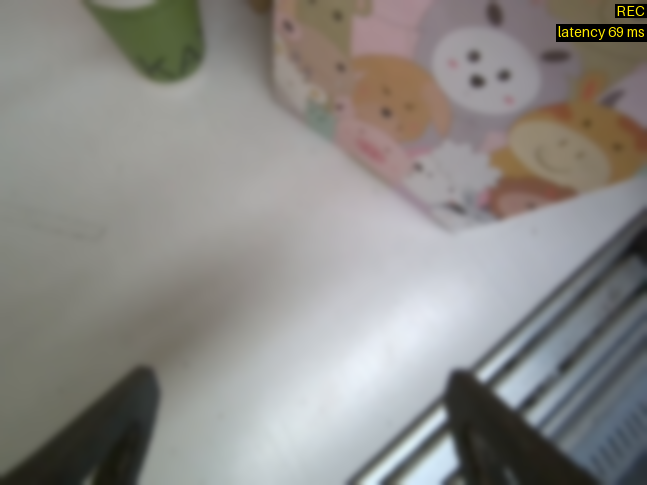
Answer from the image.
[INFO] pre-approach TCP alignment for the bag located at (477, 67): Right by 9 cm, then up by 8 cm
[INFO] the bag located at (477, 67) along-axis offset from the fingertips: 10 cm
